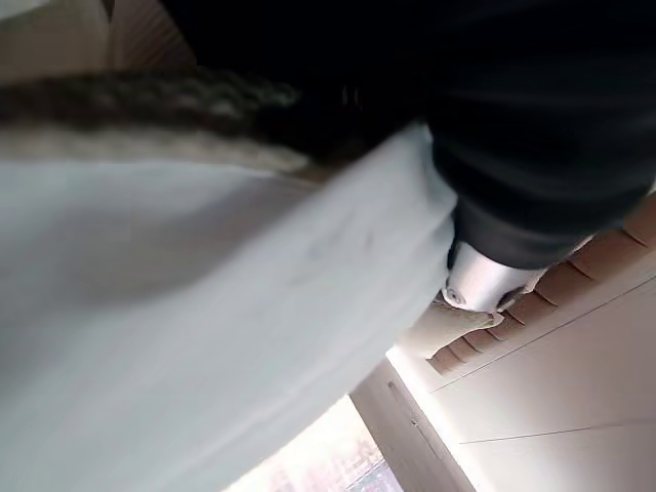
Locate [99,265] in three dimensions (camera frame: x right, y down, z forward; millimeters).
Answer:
(-51, 0, 70)

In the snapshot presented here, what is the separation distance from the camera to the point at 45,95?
65mm

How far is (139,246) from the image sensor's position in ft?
0.239

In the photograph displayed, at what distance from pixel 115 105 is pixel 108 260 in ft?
0.107

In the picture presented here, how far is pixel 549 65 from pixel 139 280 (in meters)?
0.088

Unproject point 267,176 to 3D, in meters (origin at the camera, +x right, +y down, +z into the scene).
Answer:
(-0.017, -0.021, 0.078)

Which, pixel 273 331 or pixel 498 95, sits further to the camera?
pixel 273 331

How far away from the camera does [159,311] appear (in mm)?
71

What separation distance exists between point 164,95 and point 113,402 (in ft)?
0.225

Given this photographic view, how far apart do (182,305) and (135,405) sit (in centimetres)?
2.5

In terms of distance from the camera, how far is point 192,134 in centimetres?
7.0

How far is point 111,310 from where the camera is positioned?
0.067 metres

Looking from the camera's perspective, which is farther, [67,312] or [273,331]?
[273,331]

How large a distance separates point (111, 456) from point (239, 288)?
0.151 ft

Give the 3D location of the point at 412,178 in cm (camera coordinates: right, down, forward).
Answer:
(2.1, -2.3, 8.7)

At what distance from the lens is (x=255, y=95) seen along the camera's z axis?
7.9 cm

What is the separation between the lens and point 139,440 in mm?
77

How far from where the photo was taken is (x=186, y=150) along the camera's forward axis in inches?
2.76

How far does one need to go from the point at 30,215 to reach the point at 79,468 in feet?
0.175

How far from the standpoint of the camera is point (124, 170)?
3.11 inches
